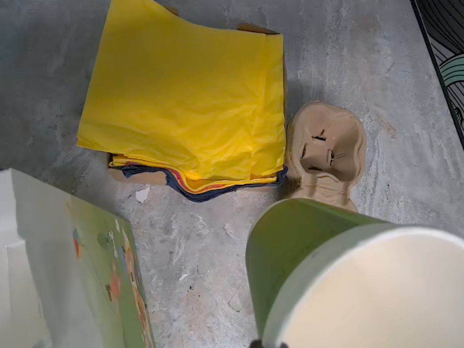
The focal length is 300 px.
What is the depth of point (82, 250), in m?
0.180
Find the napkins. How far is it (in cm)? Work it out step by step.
Location: (184, 96)
Opposite edges: (168, 184), (215, 29)
Span in the image = √((215 − 168)² + (184 − 29)²) = 162 px
Physical span ≈ 21.1 cm
Distance from the camera = focal length × physical span / span in the image = 300 × 21.1 / 162 = 39.1 cm
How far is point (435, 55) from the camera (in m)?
0.621
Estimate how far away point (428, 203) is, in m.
0.509
